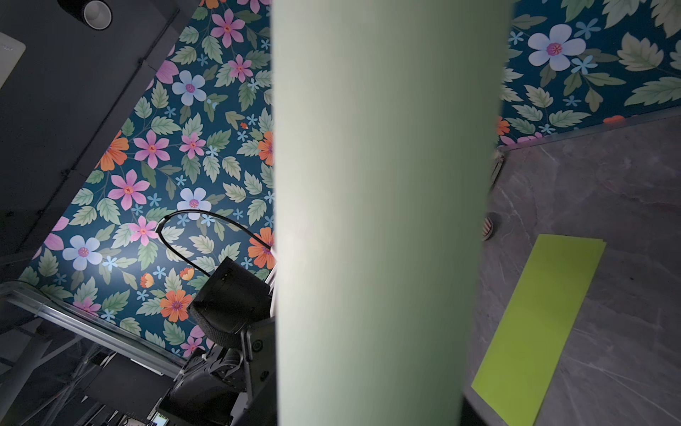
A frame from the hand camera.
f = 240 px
If I'm looking through this camera, how far away is the surface at column 213, row 219? Reply in plain English.
Maybe 0.702 meters.
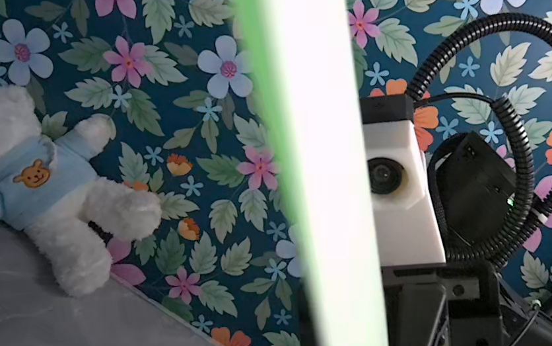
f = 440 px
If I'm looking through this camera, how far away is the surface at column 98, row 131? Reply in plain English.
Maybe 0.775 meters.
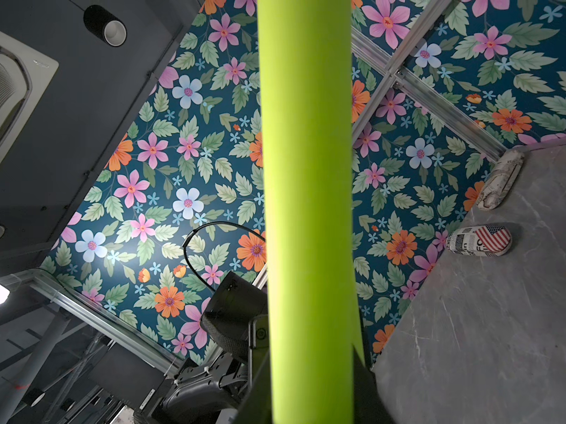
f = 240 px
If I'm looking through this camera, how far away is the surface at column 236, row 198? Reply in plain English.
Maybe 0.733 meters.
